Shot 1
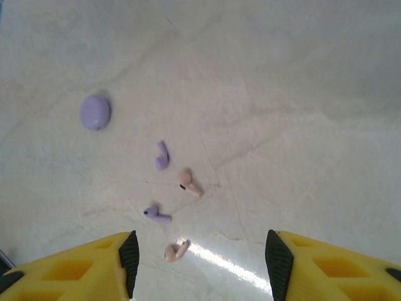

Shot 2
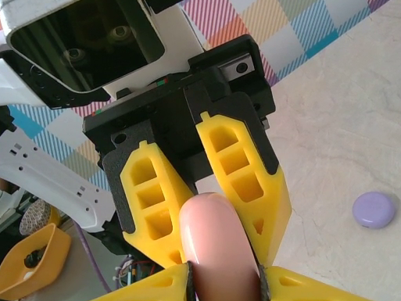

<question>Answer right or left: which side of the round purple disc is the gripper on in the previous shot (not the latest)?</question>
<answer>Right.</answer>
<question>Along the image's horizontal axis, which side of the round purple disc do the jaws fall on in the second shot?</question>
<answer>Left.</answer>
